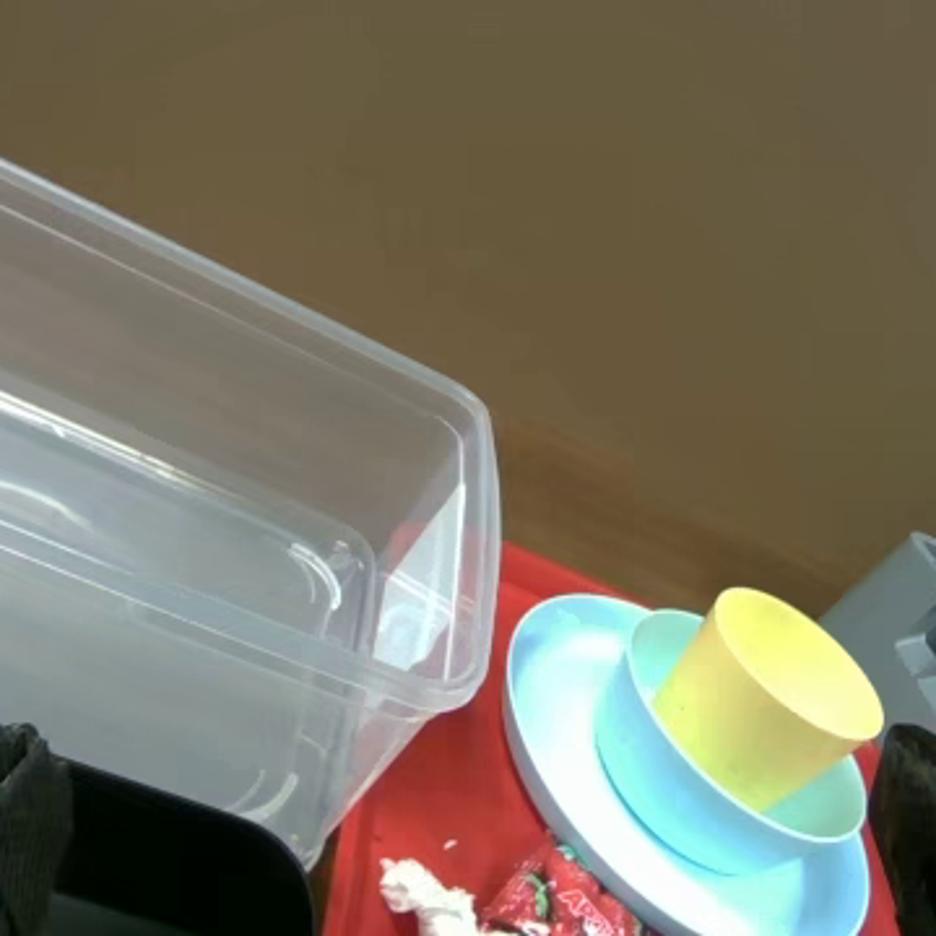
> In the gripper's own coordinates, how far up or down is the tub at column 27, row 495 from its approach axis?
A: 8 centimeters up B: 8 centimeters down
B
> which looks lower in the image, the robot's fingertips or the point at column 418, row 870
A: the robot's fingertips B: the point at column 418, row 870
B
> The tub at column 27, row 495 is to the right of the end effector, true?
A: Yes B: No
B
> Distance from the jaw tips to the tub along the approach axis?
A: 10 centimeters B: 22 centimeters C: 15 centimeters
B
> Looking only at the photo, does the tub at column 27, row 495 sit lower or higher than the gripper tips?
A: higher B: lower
A
